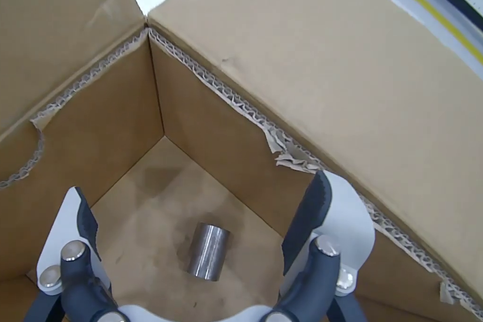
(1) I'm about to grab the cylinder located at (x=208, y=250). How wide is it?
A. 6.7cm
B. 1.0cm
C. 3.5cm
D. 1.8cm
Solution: C
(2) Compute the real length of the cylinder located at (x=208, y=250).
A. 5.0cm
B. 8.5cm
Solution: A
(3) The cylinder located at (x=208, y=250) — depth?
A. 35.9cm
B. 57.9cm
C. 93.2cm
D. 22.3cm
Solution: D
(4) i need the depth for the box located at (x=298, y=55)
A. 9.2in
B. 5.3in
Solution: B
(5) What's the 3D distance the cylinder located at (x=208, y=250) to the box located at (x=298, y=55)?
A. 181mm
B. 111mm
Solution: A
